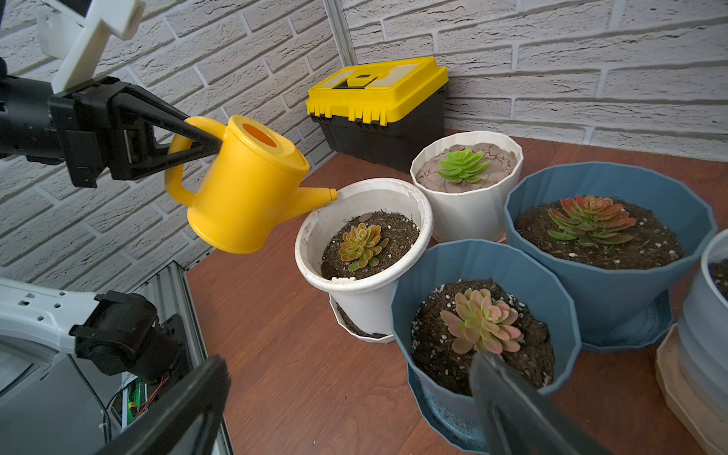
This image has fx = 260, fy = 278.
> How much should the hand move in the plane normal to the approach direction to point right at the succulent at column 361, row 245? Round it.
Right by 1 cm / down by 8 cm.
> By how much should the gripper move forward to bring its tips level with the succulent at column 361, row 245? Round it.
21 cm.
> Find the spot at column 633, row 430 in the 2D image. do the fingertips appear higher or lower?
Higher.
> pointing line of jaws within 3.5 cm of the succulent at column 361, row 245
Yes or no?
No.
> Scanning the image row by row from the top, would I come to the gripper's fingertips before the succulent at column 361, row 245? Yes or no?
No.
